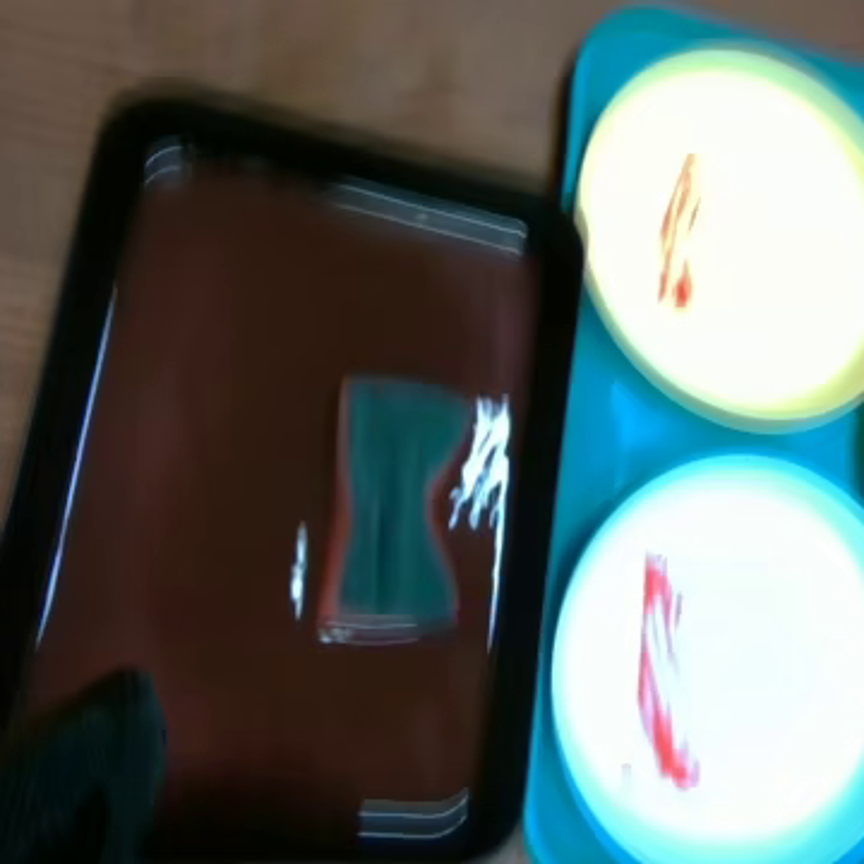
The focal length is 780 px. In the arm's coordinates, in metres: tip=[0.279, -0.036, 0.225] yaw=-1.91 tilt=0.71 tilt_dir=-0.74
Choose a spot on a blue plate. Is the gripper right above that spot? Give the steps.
Blue plate: pixel (733, 661)
Spot straight below the gripper: (354, 617)
Gap right in the image ~ 0.172 m
Gap up in the image ~ -0.020 m
Image right, in the arm's axes = (cos(yaw), sin(yaw)) = (cos(-1.91), sin(-1.91)) = (-0.333, -0.943)
Image up, in the arm's axes = (-sin(yaw), cos(yaw)) = (0.943, -0.333)
Move = gap right * image right + gap up * image up = 0.172 * (-0.333, -0.943) + (-0.020) * (0.943, -0.333) = (-0.076, -0.156) m
New position = tip + move = (0.279, -0.036) + (-0.076, -0.156) = (0.203, -0.192) m
Distance to move = sqrt((-0.076)**2 + (-0.156)**2) = 0.174 m
Lined up (within 0.02 m)? 0.174 >= 0.02, so no
